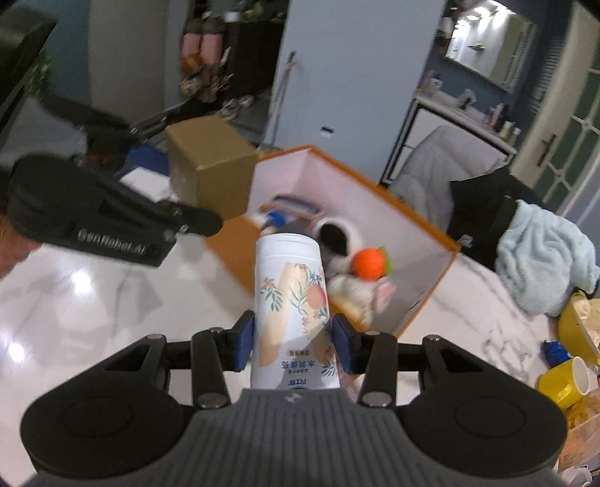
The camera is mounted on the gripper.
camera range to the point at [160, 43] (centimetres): 173.7
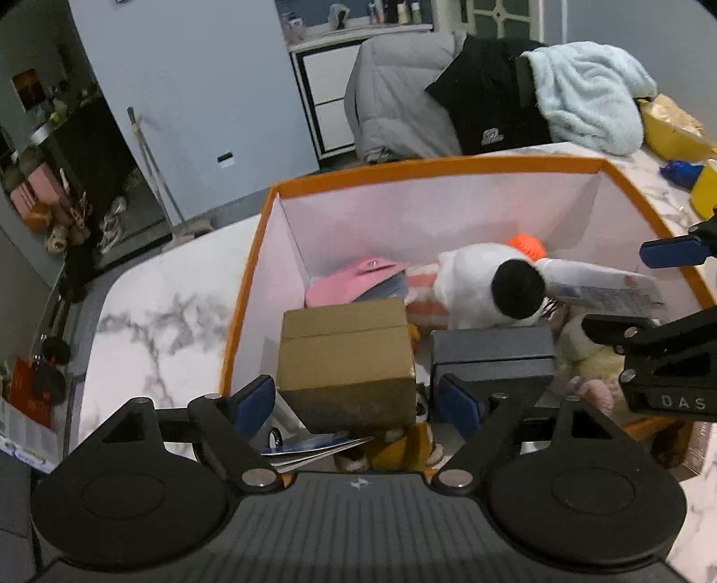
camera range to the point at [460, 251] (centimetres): 22.7
